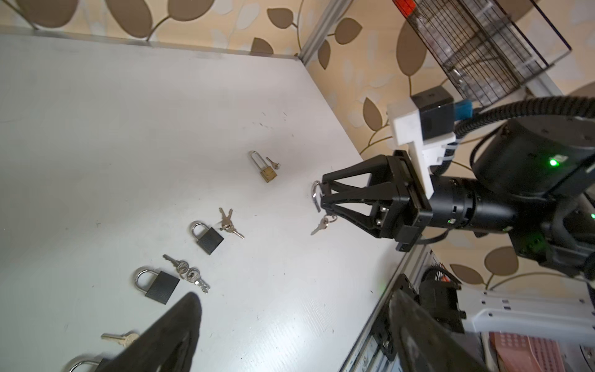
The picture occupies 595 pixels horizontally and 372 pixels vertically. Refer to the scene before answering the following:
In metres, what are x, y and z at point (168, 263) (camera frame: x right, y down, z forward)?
(-0.187, 0.105, 0.301)

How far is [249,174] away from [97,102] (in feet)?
0.88

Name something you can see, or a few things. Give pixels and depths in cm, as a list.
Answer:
- small key [320, 225]: 47.1 cm

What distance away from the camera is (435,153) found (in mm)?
194

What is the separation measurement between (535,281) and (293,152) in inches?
28.80

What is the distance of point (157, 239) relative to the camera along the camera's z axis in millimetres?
305

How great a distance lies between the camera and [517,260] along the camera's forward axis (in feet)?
1.87

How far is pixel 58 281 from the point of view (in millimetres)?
238

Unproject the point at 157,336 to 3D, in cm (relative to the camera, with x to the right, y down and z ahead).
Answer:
(-4.6, 4.6, 6.8)

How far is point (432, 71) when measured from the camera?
0.58 m

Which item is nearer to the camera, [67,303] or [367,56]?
[67,303]

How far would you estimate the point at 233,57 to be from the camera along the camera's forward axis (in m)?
0.57

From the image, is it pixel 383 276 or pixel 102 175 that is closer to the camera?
pixel 102 175

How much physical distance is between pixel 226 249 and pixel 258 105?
1.157ft

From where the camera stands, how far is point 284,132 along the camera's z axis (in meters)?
0.55

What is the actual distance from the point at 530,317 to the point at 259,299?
0.44m

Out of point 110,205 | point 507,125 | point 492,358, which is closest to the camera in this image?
point 507,125

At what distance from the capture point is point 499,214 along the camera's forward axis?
0.21 metres
